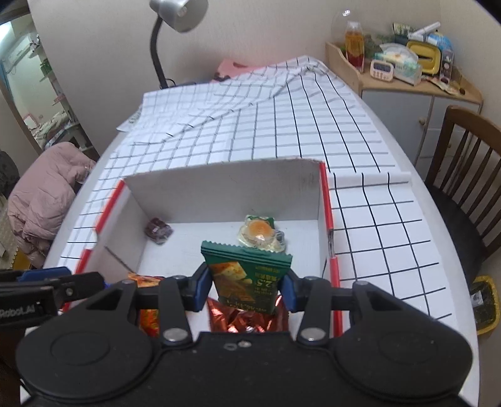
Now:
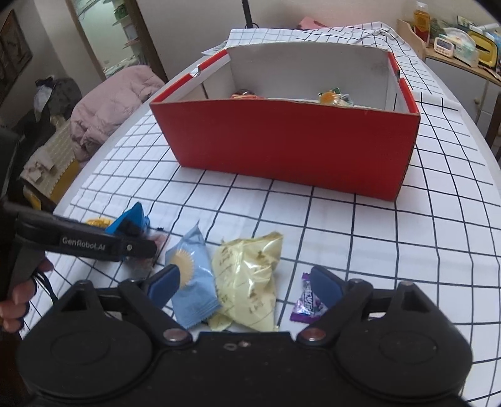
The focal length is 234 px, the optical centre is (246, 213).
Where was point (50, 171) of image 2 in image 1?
[2, 256]
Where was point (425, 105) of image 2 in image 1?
[367, 188]
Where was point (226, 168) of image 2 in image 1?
hidden
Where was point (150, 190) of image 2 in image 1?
hidden
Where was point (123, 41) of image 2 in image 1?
[52, 96]
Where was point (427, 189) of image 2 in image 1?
hidden
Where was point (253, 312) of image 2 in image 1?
out of view
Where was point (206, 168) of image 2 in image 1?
hidden
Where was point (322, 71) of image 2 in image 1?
[238, 194]
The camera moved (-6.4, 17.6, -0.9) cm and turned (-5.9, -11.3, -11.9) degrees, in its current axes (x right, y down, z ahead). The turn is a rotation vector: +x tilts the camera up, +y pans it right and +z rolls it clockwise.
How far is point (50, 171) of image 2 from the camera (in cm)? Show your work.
In image 1: (2, 256)
Lens distortion: too large to triangulate
Depth ≈ 125.8 cm
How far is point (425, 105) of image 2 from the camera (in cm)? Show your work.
In image 1: (367, 188)
Lens distortion: too large to triangulate
Depth ≈ 30.5 cm
